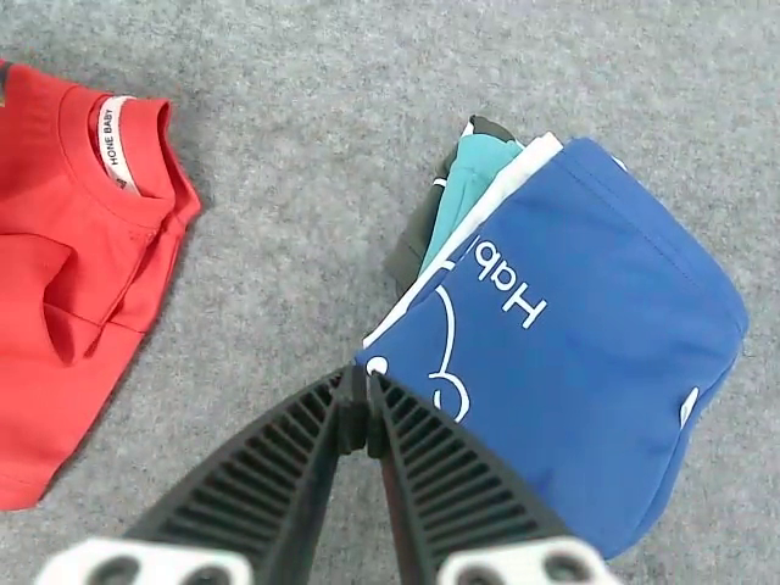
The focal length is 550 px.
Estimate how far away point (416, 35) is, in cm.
36.2
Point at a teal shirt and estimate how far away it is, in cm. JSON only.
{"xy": [483, 155], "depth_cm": 32.3}
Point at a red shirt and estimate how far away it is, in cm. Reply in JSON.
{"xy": [88, 244], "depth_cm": 27.8}
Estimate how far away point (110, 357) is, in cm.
27.1
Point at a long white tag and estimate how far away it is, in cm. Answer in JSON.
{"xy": [110, 134], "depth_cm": 26.7}
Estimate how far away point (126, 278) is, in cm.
27.7
